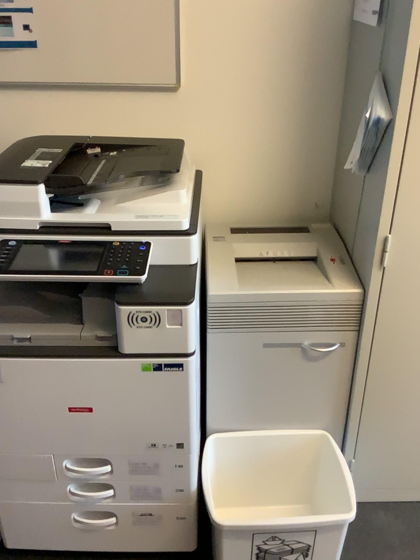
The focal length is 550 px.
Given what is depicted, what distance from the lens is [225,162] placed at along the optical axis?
1835 millimetres

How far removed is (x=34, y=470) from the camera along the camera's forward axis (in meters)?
1.55

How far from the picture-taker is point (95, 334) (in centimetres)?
138

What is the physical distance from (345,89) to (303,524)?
1287mm

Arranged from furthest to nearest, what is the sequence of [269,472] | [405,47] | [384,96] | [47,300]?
1. [269,472]
2. [47,300]
3. [384,96]
4. [405,47]

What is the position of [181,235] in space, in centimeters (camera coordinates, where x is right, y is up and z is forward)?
(-7, 11, 140)

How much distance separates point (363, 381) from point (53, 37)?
1382 mm

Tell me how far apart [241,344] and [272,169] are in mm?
623

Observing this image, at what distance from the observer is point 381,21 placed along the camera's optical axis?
129cm

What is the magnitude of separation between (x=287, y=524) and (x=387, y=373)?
0.51 metres

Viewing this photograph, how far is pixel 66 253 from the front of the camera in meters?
1.33

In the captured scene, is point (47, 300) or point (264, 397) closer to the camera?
point (47, 300)

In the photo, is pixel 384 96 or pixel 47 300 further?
pixel 47 300

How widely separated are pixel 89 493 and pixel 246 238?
2.91ft

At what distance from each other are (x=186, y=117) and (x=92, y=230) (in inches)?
23.1

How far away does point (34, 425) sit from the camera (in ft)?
4.81

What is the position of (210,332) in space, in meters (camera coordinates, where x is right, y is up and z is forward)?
(0.00, -0.15, 1.58)

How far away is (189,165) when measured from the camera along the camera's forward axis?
1.82 metres

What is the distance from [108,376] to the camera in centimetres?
138

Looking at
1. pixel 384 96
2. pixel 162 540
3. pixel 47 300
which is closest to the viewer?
pixel 384 96

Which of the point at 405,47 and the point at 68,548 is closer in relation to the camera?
the point at 405,47

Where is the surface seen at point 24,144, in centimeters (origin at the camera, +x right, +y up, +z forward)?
(-53, 39, 158)

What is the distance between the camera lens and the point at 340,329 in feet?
5.24
